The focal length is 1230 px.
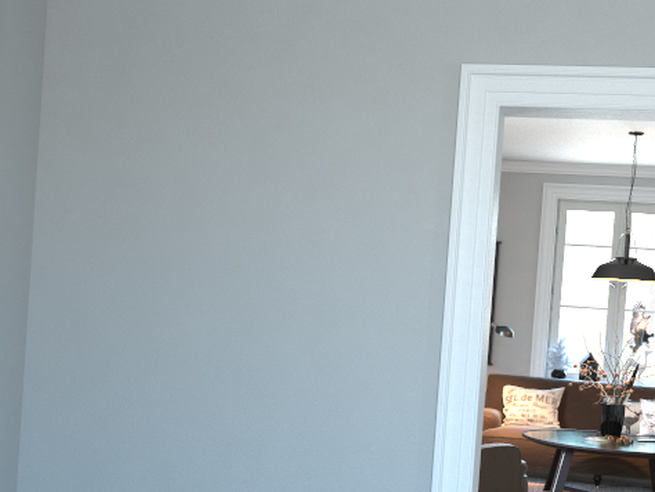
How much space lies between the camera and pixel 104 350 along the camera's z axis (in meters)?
4.39

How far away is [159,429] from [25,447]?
53cm

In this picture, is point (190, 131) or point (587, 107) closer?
point (587, 107)

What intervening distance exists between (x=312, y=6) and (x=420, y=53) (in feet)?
1.37

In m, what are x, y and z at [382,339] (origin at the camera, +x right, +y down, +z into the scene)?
(0.19, 0.32, 4.17)

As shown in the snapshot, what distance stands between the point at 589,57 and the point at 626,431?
6627 millimetres

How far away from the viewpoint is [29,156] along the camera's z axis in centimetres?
443

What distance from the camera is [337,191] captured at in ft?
13.9

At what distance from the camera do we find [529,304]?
11196 mm

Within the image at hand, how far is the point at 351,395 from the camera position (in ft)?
13.7

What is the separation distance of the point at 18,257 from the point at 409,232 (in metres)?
1.40

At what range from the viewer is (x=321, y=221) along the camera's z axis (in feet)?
13.9

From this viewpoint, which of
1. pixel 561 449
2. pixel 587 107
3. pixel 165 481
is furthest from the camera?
pixel 561 449

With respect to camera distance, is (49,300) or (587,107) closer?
(587,107)

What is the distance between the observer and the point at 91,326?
14.5 feet

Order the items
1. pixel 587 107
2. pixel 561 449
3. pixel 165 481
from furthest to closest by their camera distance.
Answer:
1. pixel 561 449
2. pixel 165 481
3. pixel 587 107

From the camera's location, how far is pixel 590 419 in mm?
10380

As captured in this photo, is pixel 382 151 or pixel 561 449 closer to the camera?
pixel 382 151

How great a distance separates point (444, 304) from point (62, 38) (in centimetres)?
170

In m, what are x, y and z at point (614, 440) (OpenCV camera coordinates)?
(2.08, 1.41, 8.85)

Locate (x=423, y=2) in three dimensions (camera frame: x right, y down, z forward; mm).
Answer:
(323, -821, 4206)

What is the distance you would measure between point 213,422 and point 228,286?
0.48m

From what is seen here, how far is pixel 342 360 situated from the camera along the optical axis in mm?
4200
